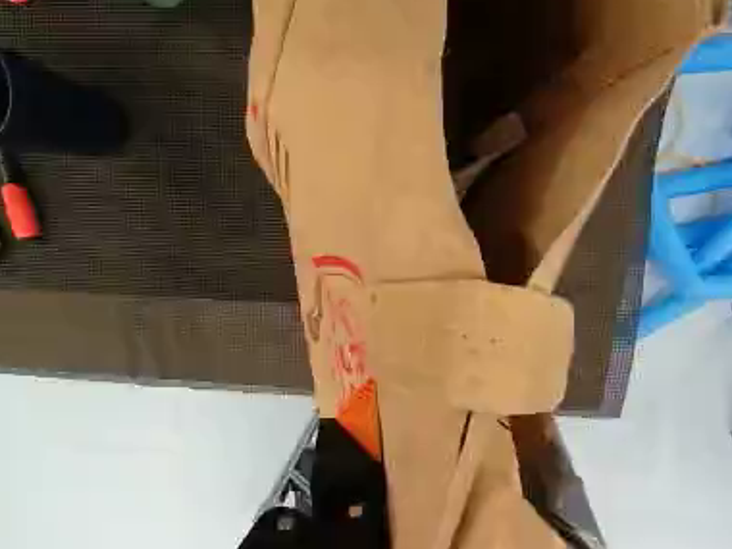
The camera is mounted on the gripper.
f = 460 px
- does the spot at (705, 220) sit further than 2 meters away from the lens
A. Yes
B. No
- B
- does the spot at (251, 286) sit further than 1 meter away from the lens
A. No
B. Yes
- A
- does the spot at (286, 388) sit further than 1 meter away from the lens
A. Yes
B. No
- B
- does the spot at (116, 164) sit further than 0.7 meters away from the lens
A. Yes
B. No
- B
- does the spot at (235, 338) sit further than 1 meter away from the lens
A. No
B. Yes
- A
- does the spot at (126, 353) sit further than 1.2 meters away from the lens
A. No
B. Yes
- A
